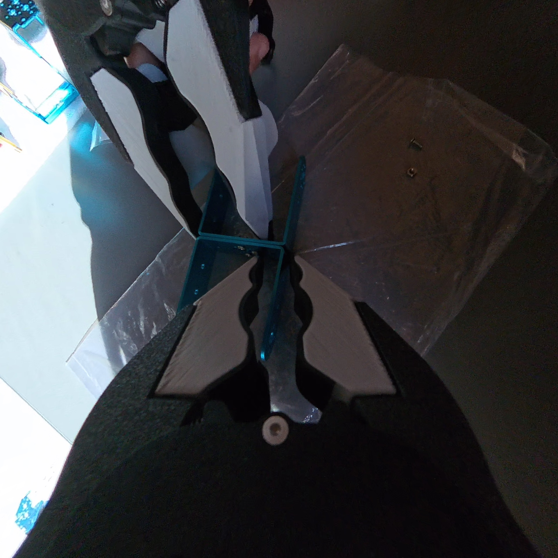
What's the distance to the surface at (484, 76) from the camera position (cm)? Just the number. 15.8
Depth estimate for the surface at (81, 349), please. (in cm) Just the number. 17.0
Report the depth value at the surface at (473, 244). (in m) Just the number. 0.139
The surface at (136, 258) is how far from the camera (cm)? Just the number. 17.8
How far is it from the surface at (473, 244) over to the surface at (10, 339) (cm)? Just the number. 33.4
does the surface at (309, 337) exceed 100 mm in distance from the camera no
